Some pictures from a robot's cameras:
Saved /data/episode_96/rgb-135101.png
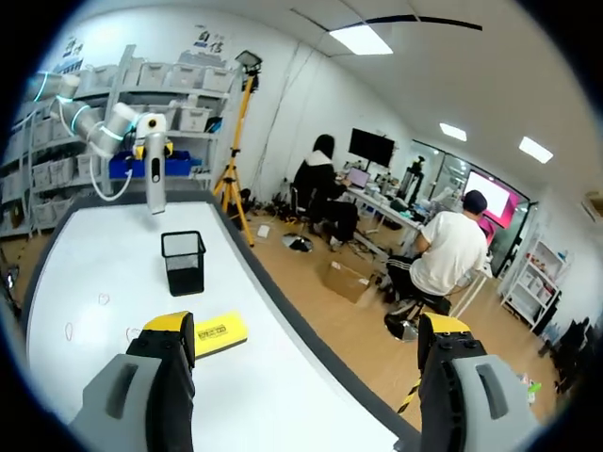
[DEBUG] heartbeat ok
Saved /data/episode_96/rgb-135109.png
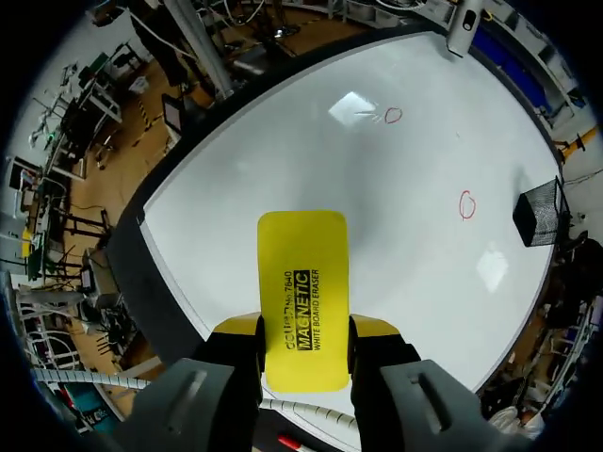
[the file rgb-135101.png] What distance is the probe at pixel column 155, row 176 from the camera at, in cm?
33 cm
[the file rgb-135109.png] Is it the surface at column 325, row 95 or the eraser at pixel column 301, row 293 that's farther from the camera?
The surface at column 325, row 95
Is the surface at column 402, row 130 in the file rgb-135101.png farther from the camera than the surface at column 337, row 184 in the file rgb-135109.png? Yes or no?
Yes
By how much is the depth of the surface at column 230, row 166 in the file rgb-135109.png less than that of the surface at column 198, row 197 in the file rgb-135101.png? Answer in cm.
48 cm
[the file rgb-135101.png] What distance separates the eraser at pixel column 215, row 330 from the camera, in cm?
25 cm
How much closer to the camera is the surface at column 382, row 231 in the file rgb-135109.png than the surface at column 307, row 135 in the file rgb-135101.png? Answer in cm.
265 cm
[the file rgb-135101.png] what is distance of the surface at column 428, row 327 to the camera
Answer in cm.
8 cm
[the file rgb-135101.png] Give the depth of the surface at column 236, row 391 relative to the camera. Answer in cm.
19 cm
